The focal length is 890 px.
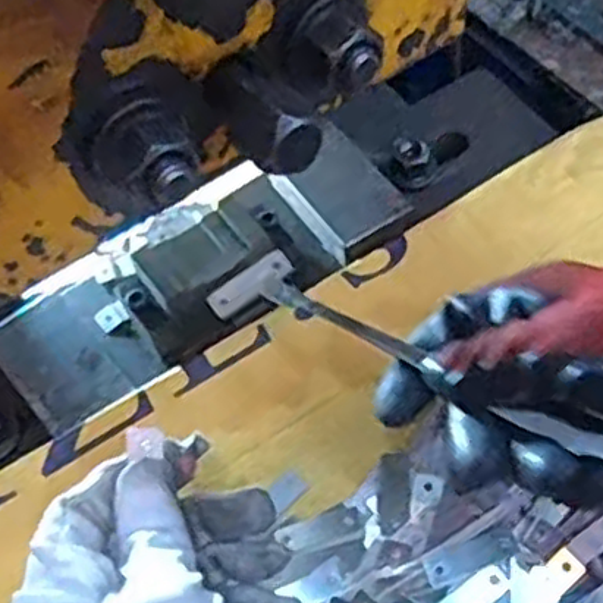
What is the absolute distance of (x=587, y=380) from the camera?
27.7cm

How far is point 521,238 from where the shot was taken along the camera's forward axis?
1.391 feet

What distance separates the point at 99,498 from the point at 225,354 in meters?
0.119

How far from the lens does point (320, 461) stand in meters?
0.373

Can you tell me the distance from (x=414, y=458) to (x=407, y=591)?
0.201ft

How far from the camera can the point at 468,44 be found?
2.776 feet

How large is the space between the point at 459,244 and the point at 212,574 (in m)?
0.205

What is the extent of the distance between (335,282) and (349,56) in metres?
0.181

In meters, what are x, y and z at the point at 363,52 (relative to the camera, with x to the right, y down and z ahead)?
(0.017, -0.066, 0.246)

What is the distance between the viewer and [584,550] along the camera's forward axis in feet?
1.044

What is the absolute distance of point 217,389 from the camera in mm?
393

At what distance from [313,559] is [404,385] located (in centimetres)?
7.9

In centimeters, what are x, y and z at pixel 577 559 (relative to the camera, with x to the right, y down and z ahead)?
(10.3, 9.6, 31.7)

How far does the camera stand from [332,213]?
0.432 metres

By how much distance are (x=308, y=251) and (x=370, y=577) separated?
6.80 inches

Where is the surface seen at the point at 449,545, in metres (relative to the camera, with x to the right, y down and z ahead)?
(0.056, 0.092, 0.327)

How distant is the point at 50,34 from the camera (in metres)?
0.209

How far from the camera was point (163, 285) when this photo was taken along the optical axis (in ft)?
1.293

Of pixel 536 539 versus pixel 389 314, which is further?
pixel 389 314
